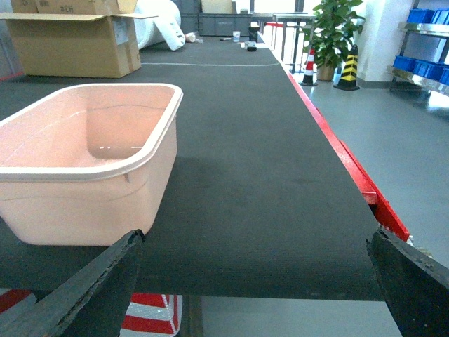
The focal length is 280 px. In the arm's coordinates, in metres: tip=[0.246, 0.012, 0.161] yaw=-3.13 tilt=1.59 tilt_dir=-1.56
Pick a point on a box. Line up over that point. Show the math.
Box: pixel (83, 196)
Going straight down, the gripper lands: below the picture
Offset right in the picture ≈ -0.176 m
Offset up in the picture ≈ 0.185 m
Picture right, in the arm's axes = (cos(yaw), sin(yaw)) = (cos(-3.13), sin(-3.13)) = (-1.000, -0.012)
Picture up, in the arm's axes = (-sin(yaw), cos(yaw)) = (0.012, -1.000)
Move = offset right · picture right + offset up · picture up = -0.176 · (-1.000, -0.012) + 0.185 · (0.012, -1.000) = (0.178, -0.183) m
Target = tip + move = (0.246, 0.012) + (0.178, -0.183) = (0.424, -0.171) m
Distance to move = √(0.178² + (-0.183)²) = 0.255 m
Already lined up (within 0.02 m)? 0.255 ≥ 0.02, so no
